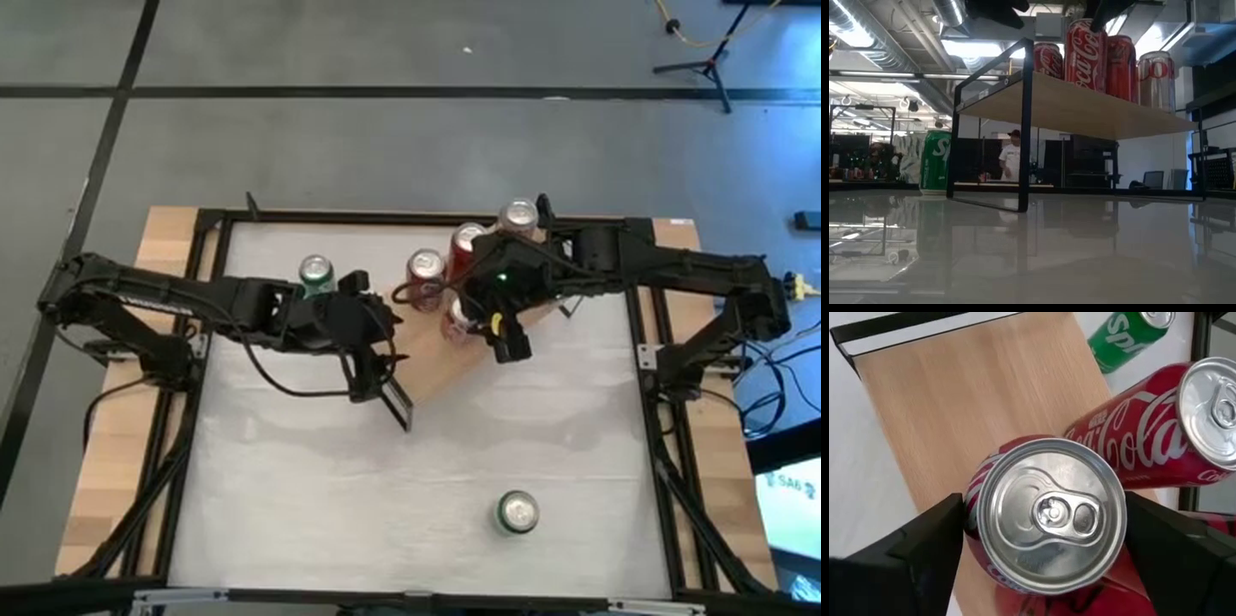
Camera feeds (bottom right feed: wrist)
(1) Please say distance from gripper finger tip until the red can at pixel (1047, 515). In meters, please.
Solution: 0.01
